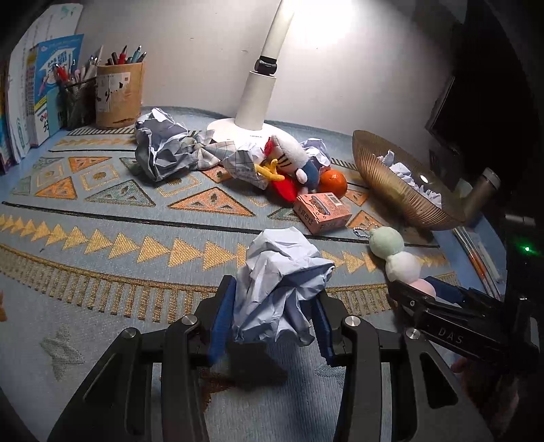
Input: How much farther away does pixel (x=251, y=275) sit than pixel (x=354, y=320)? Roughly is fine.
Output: 24 mm.
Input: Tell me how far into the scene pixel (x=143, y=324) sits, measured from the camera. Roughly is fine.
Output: 107 mm.
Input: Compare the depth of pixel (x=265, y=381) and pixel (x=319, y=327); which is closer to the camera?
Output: Pixel (x=319, y=327).
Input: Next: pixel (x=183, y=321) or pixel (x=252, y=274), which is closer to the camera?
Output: Pixel (x=183, y=321).
